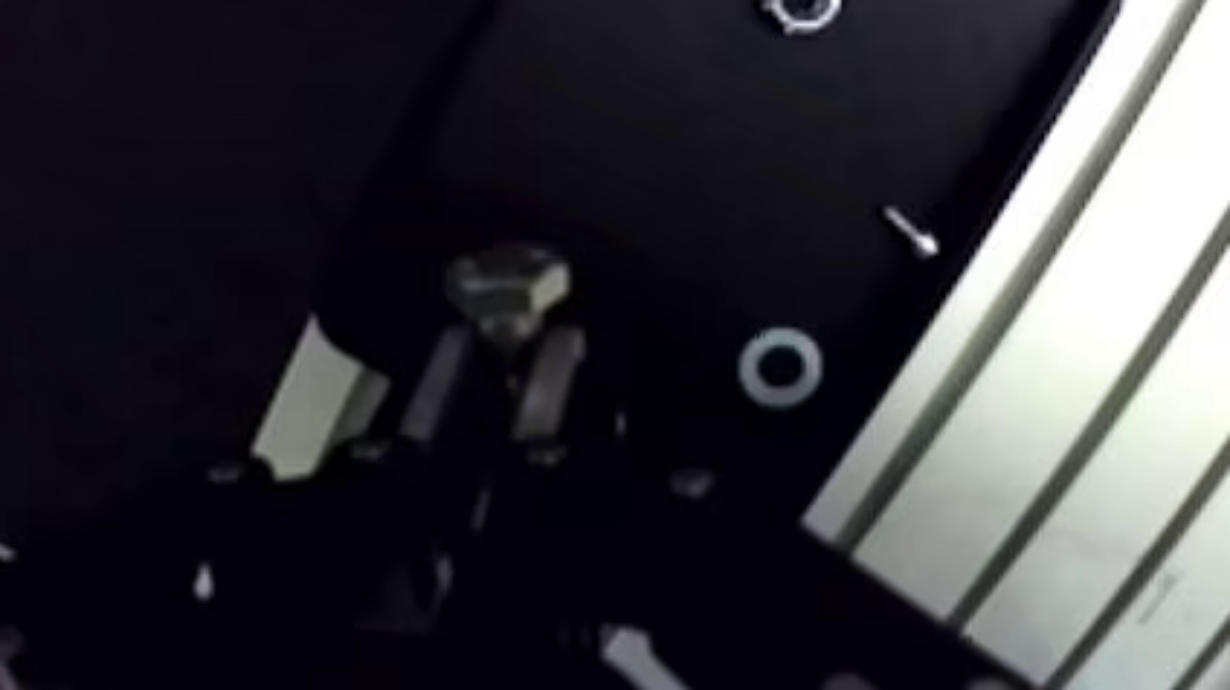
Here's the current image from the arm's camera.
[request] What depth does the camera see the flat washer seen at (781, 366) at?
[reply] Roughly 0.315 m.
[request] How wide is the flat washer seen at (781, 366), so I know how far to open the claw?
[reply] Roughly 0.024 m.
